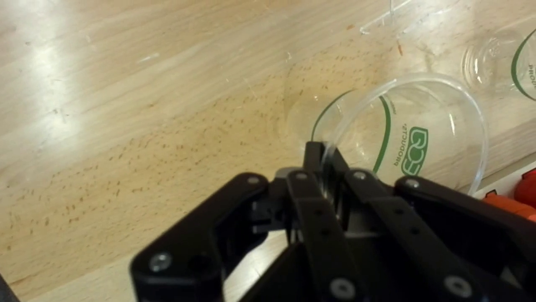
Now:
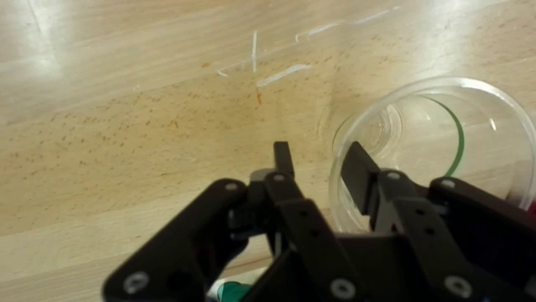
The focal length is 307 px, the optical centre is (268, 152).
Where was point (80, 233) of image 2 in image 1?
hidden
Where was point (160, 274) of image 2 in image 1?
on the gripper
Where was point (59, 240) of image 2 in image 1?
hidden
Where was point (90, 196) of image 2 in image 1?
hidden
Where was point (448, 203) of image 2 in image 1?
on the gripper
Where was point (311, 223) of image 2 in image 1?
on the gripper
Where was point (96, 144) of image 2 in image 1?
[257, 126]
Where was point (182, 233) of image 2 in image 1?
on the gripper
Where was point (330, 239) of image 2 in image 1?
on the gripper
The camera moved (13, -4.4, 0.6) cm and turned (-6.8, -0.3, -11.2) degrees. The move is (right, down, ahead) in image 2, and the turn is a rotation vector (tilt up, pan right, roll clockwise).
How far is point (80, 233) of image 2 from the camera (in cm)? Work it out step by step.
In image 1: hidden, so can't triangulate
Depth ≈ 25.3 cm
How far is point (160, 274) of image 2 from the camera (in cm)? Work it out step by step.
In image 1: it moves with the camera, so can't triangulate
Depth ≈ 7.6 cm
